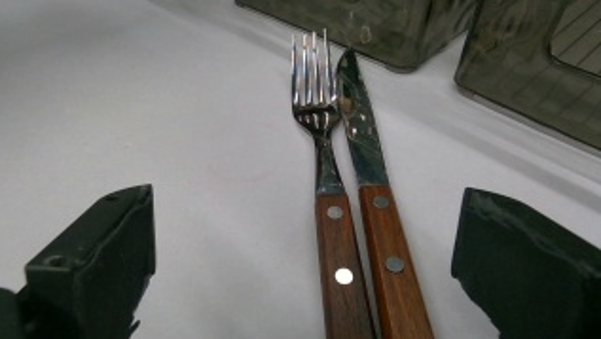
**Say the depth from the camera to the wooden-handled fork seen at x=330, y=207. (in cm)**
The depth is 16 cm.

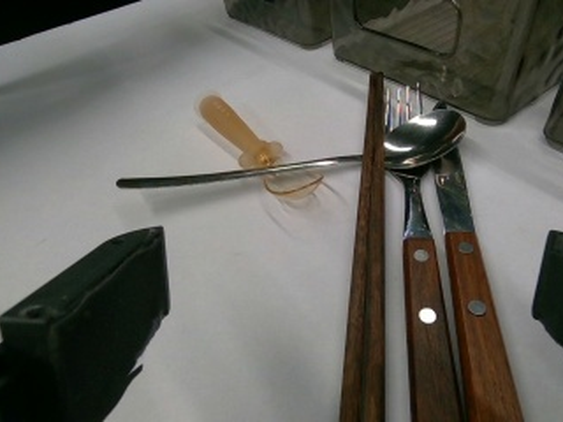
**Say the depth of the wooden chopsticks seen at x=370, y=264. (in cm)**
The depth is 15 cm.

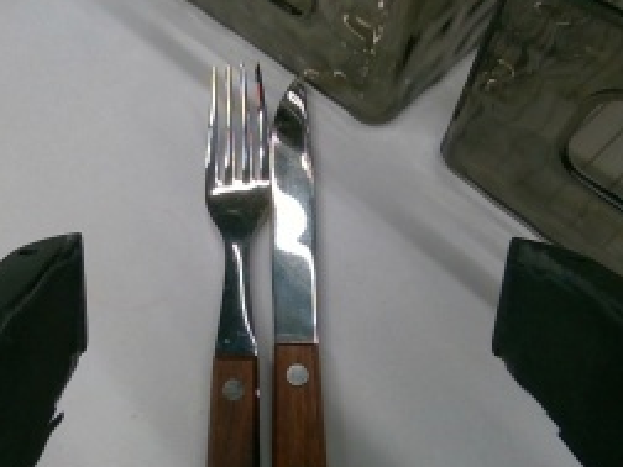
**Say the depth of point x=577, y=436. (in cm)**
The depth is 8 cm.

